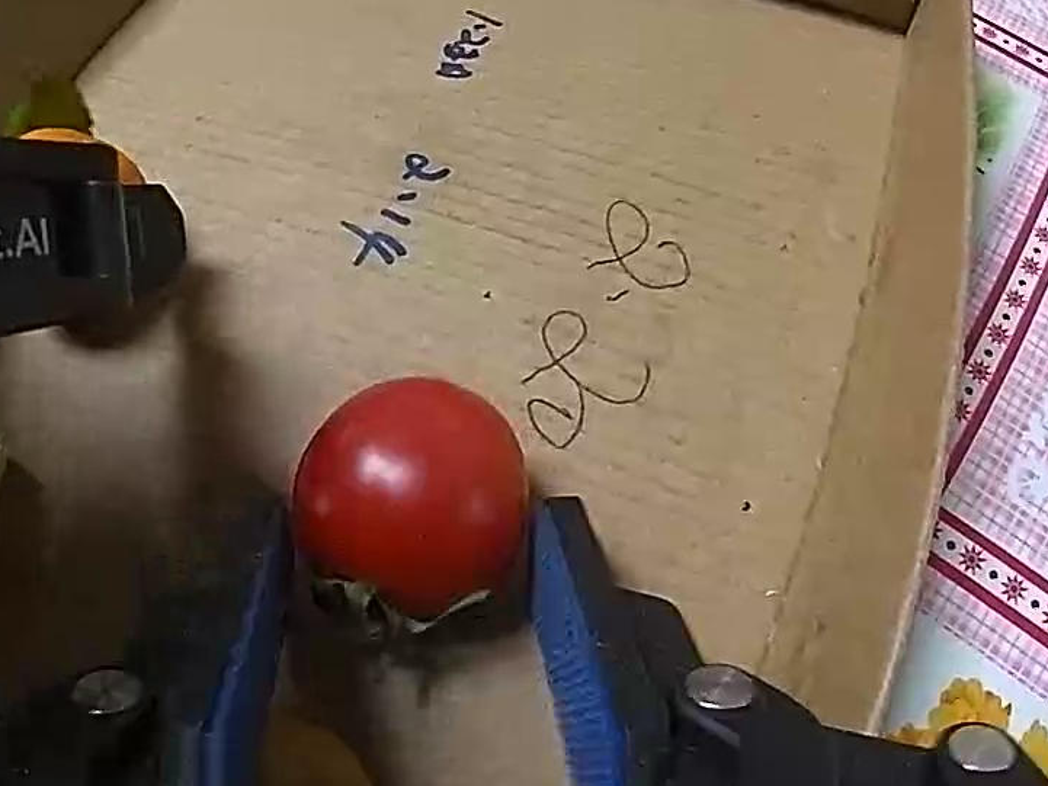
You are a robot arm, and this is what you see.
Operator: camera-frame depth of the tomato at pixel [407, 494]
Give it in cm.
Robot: 10.8
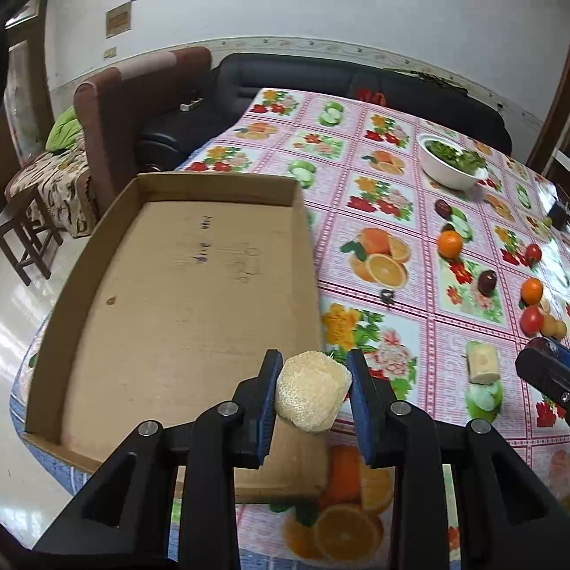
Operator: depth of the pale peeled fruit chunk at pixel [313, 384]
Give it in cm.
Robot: 10.0
